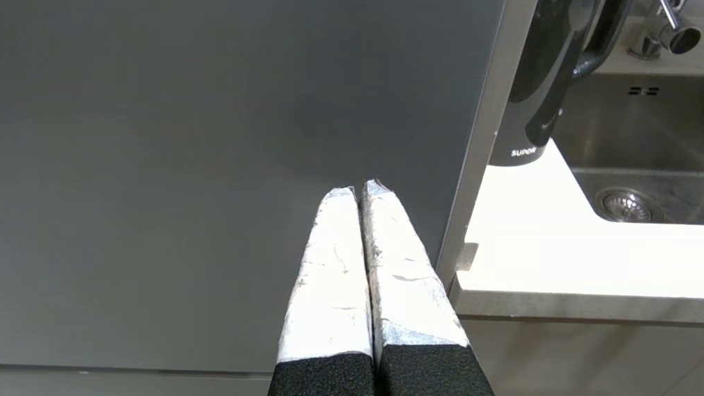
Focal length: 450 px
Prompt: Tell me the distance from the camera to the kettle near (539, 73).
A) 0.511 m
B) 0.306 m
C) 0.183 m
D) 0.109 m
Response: A

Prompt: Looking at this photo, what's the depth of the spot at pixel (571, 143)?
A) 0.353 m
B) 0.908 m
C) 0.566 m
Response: B

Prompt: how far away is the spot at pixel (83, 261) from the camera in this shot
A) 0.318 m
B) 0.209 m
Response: A

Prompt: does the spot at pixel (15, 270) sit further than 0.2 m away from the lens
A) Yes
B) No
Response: A

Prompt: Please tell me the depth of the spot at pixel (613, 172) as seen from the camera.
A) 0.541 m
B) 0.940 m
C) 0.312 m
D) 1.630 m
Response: B

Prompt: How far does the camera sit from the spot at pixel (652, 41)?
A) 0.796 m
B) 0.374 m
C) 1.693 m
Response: A

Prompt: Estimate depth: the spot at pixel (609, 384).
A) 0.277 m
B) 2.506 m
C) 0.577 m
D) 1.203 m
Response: C

